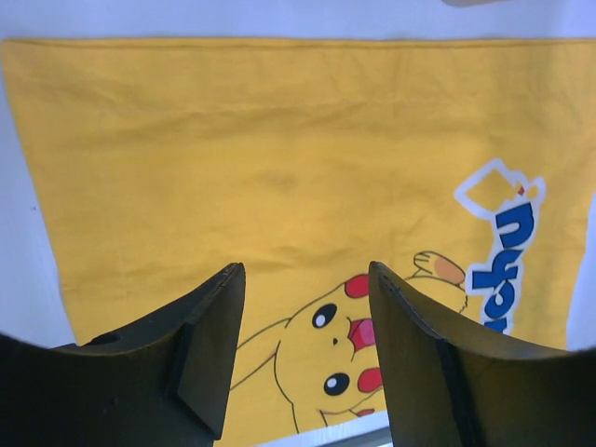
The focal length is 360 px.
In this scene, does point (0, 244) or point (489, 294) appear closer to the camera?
point (0, 244)

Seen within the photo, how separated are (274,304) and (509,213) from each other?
267mm

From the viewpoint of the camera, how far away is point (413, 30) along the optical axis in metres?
0.30

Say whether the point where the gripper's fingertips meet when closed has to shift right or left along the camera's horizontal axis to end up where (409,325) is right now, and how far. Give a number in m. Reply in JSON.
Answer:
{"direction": "right", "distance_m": 0.025}

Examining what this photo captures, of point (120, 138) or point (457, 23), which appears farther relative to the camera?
point (457, 23)

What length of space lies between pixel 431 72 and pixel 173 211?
0.810 feet

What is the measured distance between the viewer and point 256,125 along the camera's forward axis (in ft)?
0.93

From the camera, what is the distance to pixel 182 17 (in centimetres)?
24.9

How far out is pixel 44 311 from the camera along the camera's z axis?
0.28 m

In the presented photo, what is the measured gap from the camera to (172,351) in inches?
2.84

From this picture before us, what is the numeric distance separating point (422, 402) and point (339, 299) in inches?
10.78

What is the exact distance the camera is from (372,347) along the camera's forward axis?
1.258ft

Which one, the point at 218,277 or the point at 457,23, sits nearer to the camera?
the point at 218,277

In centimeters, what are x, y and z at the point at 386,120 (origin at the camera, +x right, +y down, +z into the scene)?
(7.3, -8.9, 31.3)

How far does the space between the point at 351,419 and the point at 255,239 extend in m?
0.25

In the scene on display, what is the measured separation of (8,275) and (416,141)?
344 millimetres

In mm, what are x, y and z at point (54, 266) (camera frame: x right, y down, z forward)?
(-188, 32, 272)

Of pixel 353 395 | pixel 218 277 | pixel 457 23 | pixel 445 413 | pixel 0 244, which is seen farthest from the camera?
pixel 353 395

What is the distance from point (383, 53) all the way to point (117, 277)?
0.28 meters

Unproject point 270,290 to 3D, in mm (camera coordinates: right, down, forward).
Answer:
(-29, 60, 330)

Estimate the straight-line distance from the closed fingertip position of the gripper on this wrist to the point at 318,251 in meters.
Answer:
0.18

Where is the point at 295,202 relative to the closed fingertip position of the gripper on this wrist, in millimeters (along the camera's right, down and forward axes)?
(-7, -38, 163)

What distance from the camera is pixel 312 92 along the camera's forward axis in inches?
11.35

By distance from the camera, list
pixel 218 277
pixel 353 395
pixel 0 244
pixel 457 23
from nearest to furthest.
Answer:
pixel 218 277
pixel 0 244
pixel 457 23
pixel 353 395

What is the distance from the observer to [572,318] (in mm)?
475

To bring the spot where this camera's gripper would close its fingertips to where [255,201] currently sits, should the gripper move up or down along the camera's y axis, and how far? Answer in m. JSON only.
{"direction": "up", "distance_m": 0.038}

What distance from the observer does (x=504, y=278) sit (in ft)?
1.36
